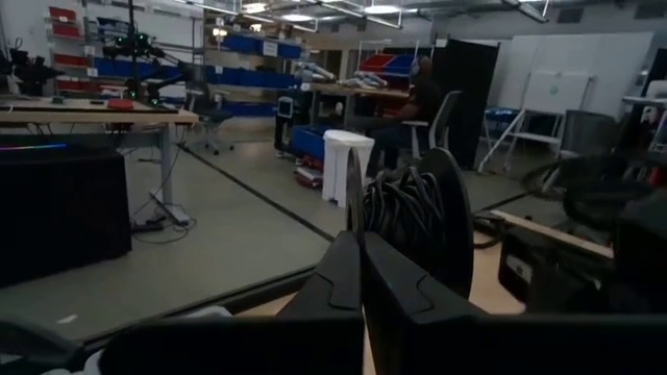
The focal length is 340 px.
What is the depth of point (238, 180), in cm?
345.4
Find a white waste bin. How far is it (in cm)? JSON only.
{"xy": [341, 140], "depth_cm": 288.4}
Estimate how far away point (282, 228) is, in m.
2.49
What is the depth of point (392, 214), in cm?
13.2
